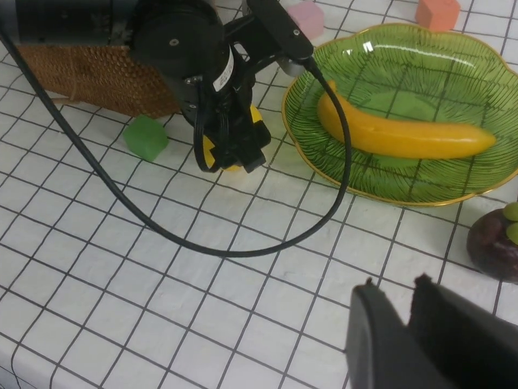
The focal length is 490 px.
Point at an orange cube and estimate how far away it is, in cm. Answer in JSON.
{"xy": [435, 17], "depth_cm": 58.7}
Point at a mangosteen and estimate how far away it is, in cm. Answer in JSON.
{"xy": [503, 245], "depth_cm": 41.6}
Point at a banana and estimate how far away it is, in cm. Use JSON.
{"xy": [384, 137], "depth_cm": 50.5}
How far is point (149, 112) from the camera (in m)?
0.61
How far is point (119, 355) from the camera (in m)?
0.47
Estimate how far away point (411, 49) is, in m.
0.59
